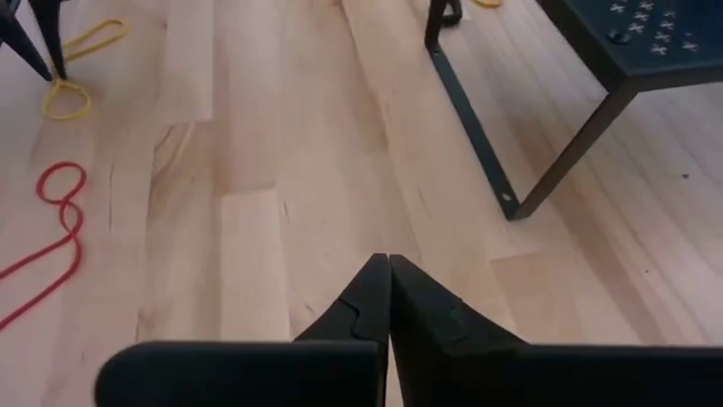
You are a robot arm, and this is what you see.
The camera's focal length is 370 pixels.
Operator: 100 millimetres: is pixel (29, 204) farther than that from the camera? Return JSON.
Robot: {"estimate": true}
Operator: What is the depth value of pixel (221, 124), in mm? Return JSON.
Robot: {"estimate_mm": 305}
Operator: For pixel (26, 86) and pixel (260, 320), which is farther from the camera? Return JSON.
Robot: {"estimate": "pixel (26, 86)"}
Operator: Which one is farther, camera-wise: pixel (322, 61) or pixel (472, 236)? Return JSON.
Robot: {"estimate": "pixel (322, 61)"}
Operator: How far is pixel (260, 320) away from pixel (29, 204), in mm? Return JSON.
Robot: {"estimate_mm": 191}
